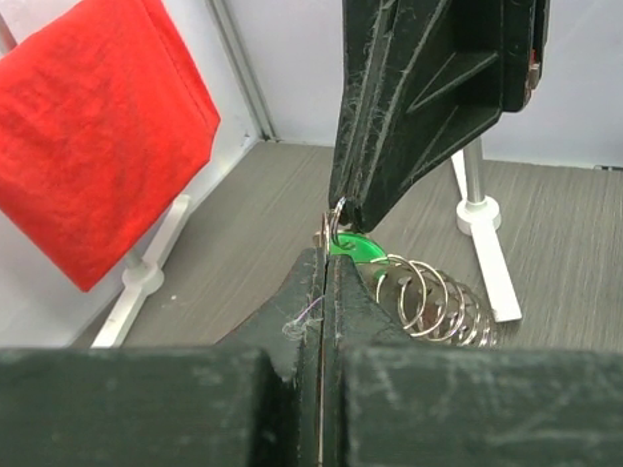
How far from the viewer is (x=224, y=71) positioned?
97.6 centimetres

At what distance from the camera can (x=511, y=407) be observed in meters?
0.033

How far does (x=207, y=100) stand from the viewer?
0.733 metres

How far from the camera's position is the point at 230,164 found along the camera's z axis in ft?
3.336

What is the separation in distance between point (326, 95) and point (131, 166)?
43.2 centimetres

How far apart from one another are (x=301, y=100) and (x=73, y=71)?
49.5 cm

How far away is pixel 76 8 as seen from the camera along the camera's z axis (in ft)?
1.865

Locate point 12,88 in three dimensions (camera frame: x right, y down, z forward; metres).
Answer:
(-0.298, -0.145, 0.519)

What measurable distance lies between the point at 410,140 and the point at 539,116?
71.5cm

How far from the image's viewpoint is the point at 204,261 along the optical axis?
82.7 centimetres

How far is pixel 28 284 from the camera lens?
0.731 m

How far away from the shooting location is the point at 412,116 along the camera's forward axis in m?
0.159

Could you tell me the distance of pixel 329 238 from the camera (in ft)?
0.494

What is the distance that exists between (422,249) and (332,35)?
0.403 m

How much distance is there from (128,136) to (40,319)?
0.311m

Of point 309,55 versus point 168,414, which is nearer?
point 168,414

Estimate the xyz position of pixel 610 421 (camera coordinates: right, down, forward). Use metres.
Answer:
(0.019, 0.012, 0.033)

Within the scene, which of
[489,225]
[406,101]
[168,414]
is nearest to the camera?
[168,414]

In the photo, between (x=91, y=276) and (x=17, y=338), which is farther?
(x=17, y=338)

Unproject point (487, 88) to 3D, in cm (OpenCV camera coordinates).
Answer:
(6.3, -5.2, 18.2)

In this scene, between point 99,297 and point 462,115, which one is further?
point 99,297

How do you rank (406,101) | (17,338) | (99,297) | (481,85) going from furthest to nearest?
(99,297), (17,338), (481,85), (406,101)
